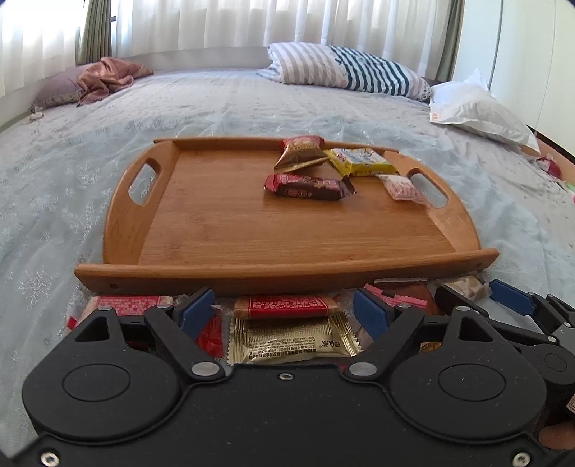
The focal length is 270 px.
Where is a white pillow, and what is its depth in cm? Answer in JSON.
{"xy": [468, 106], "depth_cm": 77.8}
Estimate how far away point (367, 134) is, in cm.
46.3
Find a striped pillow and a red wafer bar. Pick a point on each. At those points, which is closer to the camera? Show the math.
Striped pillow: at (296, 62), depth ≈ 101.7 cm
Red wafer bar: at (290, 185), depth ≈ 27.1 cm
Compare the depths: 27.1 < 101.7
Answer: red wafer bar
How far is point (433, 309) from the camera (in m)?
0.170
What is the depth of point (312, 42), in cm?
134.6
